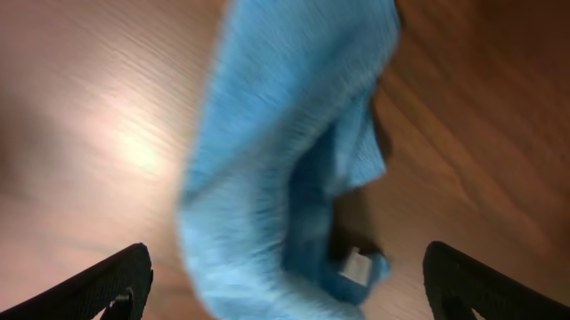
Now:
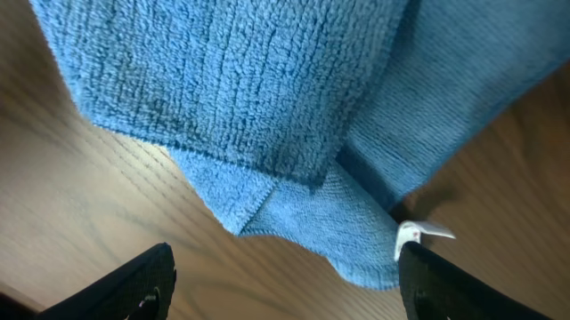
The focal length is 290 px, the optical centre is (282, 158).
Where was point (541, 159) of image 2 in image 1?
[384, 128]
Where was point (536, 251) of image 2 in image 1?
[412, 200]
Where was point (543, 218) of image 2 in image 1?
[405, 172]
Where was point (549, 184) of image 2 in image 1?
[398, 145]
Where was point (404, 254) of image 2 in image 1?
on the gripper
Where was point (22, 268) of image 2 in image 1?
out of view
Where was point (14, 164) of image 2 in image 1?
out of view
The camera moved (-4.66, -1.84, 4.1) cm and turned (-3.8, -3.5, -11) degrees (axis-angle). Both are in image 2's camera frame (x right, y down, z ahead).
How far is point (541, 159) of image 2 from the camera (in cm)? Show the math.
Same point in image 1: (384, 128)
Lens distortion: small
Without the rotation = (384, 128) rotated by (3.8, 3.5, 11) degrees = (411, 130)
Disparity in x = 411 - 541 = -130 px
Pixels from centre = 411 - 282 = 129 px
Depth = (focal length * move right - pixels from centre * move ahead) / disparity = (290 * (-4.66) - 129 * 4.1) / (-130) = (-1351.4 - 528.9) / (-130) = -1880.3 / (-130) = 14.5 cm
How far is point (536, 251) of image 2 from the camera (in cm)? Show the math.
Same point in image 1: (412, 200)
Lens distortion: small
Without the rotation = (412, 200) rotated by (3.8, 3.5, 11) degrees = (423, 208)
Disparity in x = 423 - 536 = -113 px
Pixels from centre = 423 - 282 = 141 px
Depth = (focal length * move right - pixels from centre * move ahead) / disparity = (290 * (-4.66) - 141 * 4.1) / (-113) = (-1351.4 - 578.1) / (-113) = -1929.5 / (-113) = 17.1 cm
